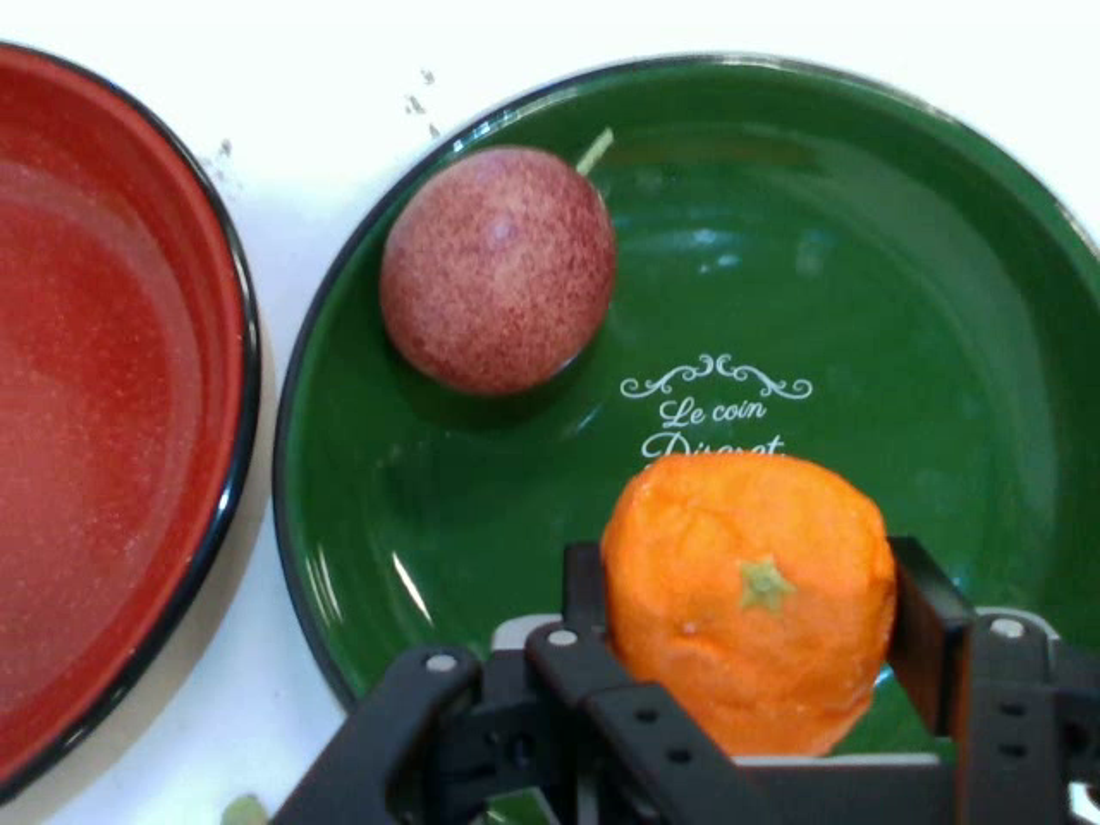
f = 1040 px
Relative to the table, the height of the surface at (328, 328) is 32 mm.
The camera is 284 mm above the table.
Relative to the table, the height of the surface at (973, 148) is 27 mm.
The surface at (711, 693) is 123 mm above the table.
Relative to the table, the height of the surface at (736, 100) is 23 mm.
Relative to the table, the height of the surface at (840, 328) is 0 mm.
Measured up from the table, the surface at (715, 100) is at 23 mm.
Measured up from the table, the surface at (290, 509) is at 31 mm.
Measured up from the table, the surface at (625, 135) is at 18 mm.
